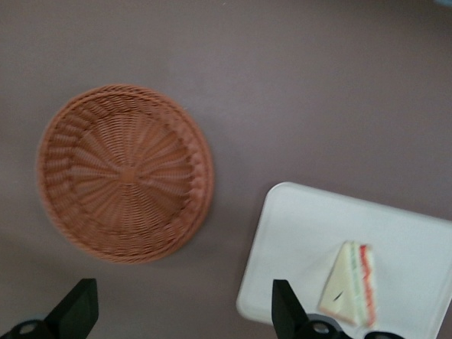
What's the camera's distance to the tray at (x=298, y=230)? 53.6 centimetres.
Camera view: the tray at (x=298, y=230) left or right of the gripper? Right.
